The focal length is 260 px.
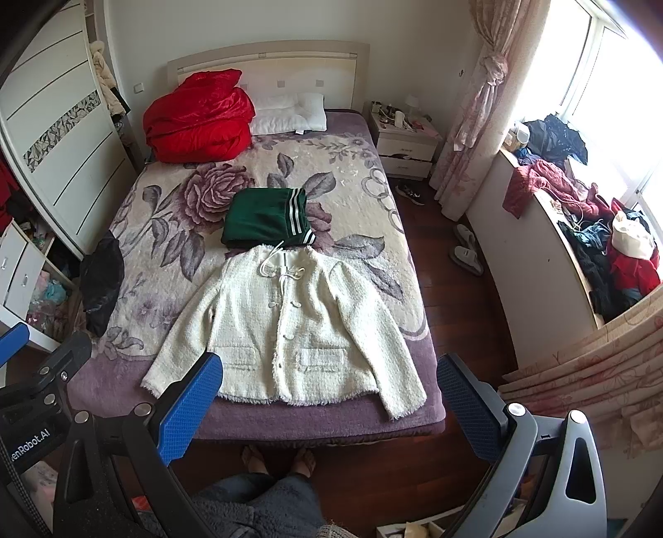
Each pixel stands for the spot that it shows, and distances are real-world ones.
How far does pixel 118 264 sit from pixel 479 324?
1869 millimetres

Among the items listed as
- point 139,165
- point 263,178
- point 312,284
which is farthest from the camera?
point 139,165

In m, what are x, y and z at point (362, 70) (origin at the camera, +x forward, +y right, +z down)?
(1.306, 0.252, -1.477)

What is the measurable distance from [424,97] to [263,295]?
6.170 ft

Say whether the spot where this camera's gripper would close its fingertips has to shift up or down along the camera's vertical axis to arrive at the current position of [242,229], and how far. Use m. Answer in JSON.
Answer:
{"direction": "up", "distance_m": 0.233}

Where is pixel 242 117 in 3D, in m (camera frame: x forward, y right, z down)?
(1.171, -0.476, -0.938)

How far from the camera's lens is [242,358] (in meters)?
0.71

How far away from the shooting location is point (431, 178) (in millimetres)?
1777

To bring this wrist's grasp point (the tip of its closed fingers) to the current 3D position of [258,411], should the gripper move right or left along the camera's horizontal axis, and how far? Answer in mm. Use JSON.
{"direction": "left", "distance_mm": 194}

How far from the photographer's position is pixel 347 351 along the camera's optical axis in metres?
0.74

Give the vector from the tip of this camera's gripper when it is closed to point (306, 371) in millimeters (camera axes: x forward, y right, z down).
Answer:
(581, -59, 223)

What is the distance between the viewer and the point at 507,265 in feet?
4.00

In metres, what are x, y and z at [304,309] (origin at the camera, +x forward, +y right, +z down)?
(0.809, -0.069, 0.087)

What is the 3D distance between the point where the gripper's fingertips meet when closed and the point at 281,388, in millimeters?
611

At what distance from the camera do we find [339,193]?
110.5cm

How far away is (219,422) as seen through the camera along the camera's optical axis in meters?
0.62

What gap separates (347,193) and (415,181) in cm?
106.0

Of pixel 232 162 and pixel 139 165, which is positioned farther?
pixel 139 165

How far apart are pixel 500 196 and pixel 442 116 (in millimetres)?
942

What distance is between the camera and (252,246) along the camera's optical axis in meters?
0.91

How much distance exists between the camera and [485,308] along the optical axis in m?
1.33

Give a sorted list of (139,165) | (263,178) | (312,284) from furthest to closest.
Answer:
(139,165) > (263,178) > (312,284)

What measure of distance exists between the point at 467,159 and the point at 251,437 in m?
1.76

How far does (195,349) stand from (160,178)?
1065 mm

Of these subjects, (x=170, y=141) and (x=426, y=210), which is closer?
(x=170, y=141)

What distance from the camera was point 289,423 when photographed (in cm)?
63.1

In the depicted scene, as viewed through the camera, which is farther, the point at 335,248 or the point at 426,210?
the point at 426,210
